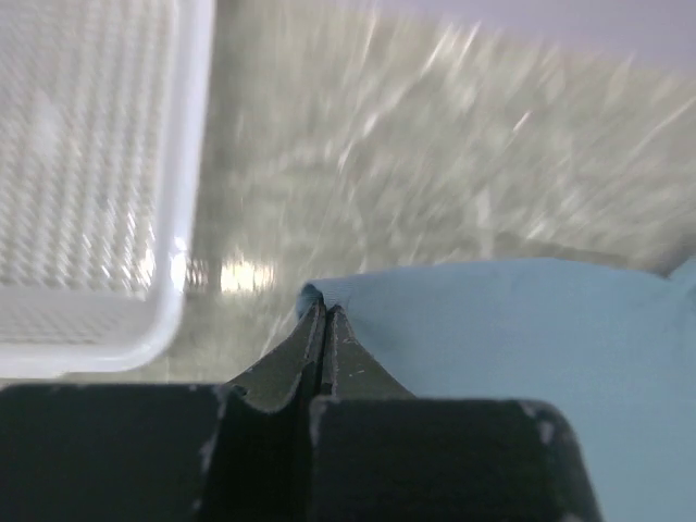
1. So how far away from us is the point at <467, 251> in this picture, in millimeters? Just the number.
408
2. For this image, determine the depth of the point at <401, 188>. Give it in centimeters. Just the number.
40.0
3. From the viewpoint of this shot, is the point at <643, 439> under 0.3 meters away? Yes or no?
no
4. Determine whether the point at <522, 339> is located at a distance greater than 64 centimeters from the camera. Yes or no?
no
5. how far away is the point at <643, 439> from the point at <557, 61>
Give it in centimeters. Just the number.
39.1
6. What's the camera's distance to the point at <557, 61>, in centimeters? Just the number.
44.4
